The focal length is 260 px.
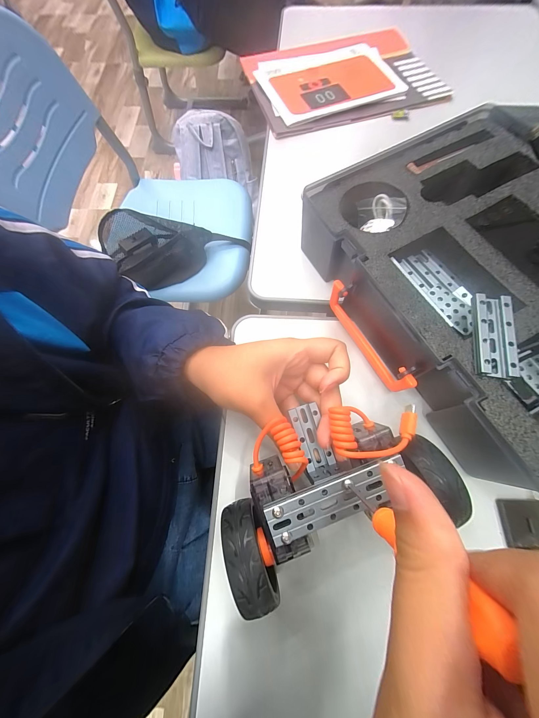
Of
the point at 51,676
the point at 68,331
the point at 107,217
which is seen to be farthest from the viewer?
the point at 107,217

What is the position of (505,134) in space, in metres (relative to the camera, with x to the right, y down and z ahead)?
(0.242, -0.231, 0.262)

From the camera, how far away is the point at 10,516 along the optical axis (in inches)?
6.73

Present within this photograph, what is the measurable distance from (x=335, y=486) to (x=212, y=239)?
624 millimetres

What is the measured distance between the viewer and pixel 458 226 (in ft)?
0.741

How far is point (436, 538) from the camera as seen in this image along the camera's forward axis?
71 mm

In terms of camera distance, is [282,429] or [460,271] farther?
[460,271]

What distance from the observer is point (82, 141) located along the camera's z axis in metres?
0.579

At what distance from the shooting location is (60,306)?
0.706ft

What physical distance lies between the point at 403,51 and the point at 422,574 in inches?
28.88

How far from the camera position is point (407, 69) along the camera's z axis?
43.1 centimetres

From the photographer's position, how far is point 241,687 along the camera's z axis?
0.177 metres

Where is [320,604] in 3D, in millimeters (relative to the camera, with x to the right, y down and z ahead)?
(39, 188, 195)

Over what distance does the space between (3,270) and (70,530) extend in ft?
0.659

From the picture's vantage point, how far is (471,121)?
10.71 inches

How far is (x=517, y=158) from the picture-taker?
25.0 centimetres

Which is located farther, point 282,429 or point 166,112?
point 166,112

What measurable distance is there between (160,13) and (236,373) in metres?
1.507

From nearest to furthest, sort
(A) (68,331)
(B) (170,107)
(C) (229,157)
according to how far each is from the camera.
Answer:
1. (A) (68,331)
2. (C) (229,157)
3. (B) (170,107)

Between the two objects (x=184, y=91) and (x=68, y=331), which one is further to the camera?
(x=184, y=91)

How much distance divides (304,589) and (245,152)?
45.12 inches

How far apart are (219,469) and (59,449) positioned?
0.131 metres

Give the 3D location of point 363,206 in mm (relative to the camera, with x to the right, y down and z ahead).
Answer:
(100, -163, 273)
